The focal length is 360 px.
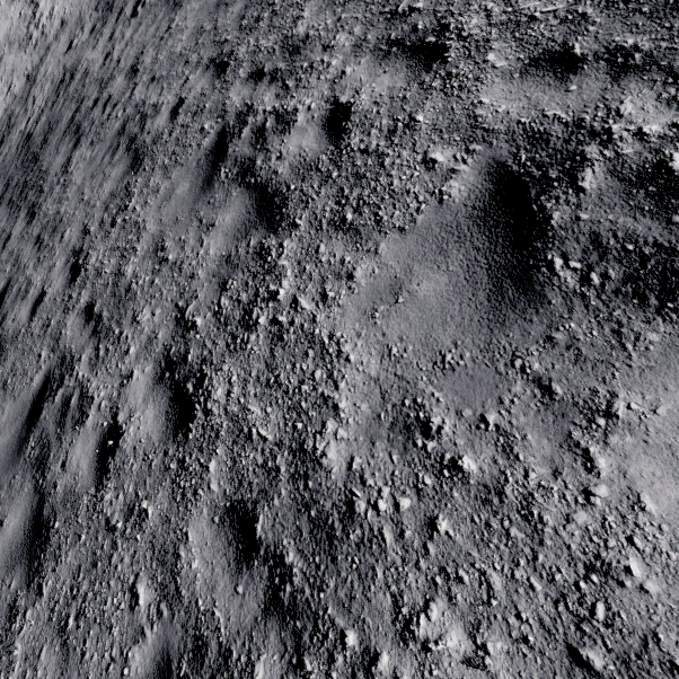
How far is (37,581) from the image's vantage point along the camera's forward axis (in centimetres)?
335

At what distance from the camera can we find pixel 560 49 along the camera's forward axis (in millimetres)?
2769

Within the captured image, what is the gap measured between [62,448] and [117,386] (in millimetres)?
964

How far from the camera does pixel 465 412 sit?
208 centimetres

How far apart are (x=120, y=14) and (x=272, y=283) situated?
47.6 ft

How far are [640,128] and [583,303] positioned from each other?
4.03ft

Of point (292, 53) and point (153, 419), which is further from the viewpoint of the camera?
point (292, 53)

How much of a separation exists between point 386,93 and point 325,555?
4.06m

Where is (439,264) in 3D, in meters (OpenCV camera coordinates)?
(0.70, -0.53, 2.55)

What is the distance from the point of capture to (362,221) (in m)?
3.09

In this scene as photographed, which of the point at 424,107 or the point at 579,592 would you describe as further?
the point at 424,107

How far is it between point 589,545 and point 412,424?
0.99 metres

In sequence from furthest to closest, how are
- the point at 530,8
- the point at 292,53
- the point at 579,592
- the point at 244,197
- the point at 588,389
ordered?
the point at 292,53
the point at 244,197
the point at 530,8
the point at 588,389
the point at 579,592

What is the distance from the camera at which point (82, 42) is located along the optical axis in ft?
42.7

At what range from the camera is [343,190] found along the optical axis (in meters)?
3.37

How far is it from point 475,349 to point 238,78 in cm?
573

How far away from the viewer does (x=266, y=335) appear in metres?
3.13

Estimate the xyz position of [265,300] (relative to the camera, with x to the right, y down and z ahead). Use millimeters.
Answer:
(-678, -354, 3310)

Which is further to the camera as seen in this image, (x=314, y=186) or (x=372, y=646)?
(x=314, y=186)

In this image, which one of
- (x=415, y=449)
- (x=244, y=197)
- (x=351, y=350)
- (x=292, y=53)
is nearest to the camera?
(x=415, y=449)

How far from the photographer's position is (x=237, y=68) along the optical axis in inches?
224

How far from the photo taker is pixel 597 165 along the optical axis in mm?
2271

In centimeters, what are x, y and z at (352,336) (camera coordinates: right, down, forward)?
(10, -2, 268)
